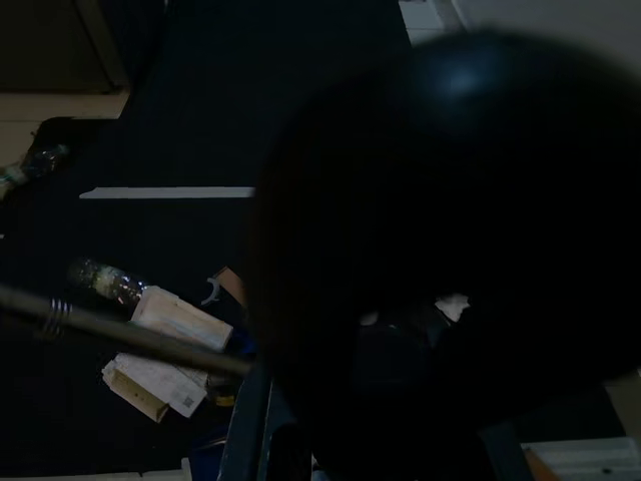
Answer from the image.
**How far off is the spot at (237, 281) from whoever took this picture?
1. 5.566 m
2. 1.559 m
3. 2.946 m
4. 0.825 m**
4

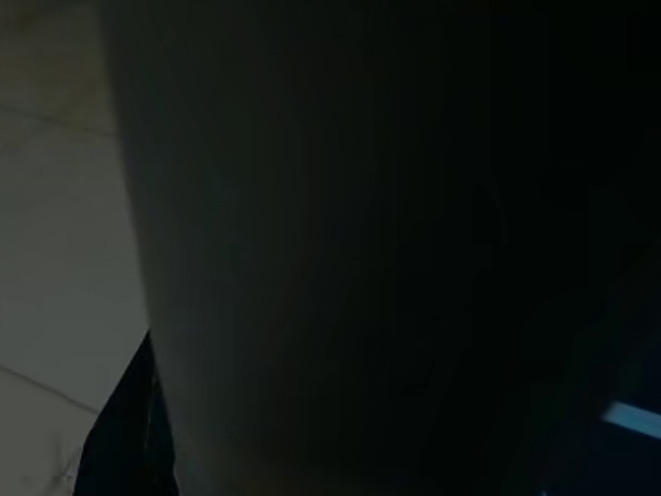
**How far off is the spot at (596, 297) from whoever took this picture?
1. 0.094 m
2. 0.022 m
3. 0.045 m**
3

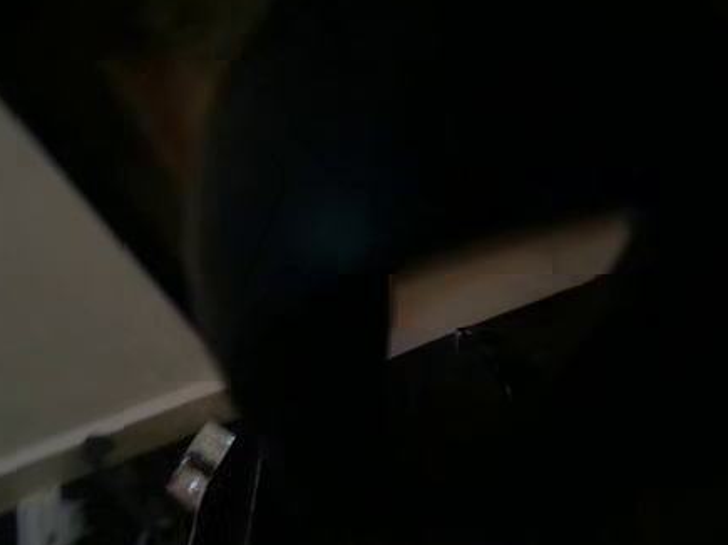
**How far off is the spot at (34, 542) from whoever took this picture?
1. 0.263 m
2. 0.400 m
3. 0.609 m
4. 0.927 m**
4

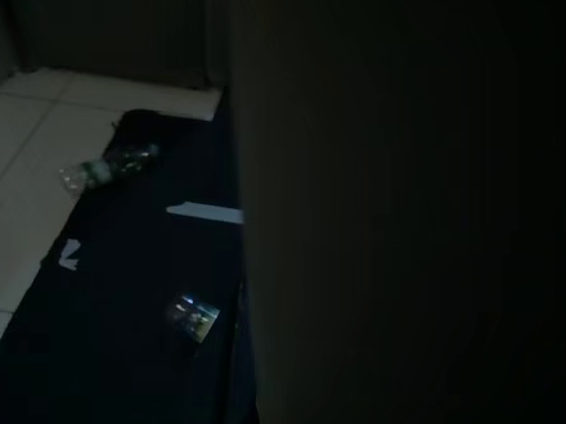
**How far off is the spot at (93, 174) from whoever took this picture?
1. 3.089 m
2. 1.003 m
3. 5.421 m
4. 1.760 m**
2

